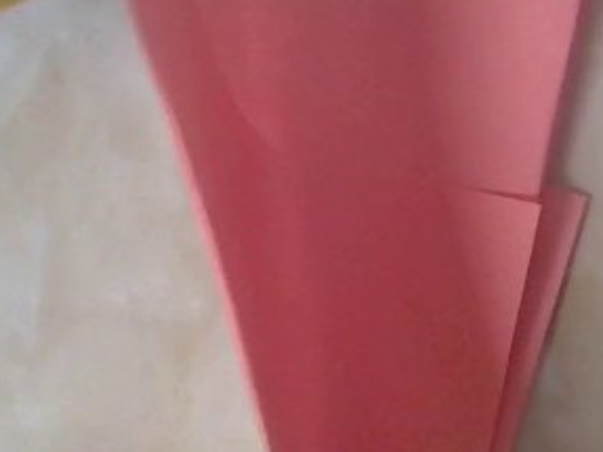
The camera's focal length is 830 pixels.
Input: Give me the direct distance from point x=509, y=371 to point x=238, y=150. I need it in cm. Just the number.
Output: 5.0
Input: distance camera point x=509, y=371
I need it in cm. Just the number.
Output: 9.1
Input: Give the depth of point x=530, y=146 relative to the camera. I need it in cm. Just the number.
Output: 9.3
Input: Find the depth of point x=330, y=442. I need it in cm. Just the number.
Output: 10.2
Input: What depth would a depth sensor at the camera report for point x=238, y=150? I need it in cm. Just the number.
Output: 11.8
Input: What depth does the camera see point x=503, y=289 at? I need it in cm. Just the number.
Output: 9.3
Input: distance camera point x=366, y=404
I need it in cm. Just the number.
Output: 10.0
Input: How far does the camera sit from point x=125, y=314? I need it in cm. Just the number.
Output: 13.0
